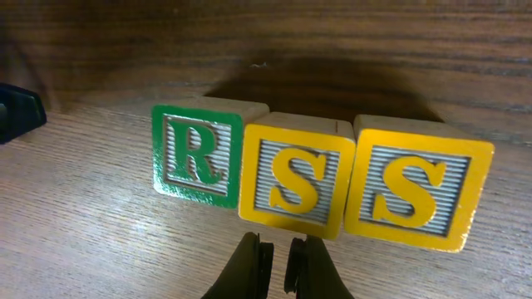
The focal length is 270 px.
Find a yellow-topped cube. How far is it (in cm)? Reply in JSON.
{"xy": [298, 145], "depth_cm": 7.4}
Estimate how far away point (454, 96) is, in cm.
8.7
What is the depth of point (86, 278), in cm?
16.0
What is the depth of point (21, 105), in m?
0.120
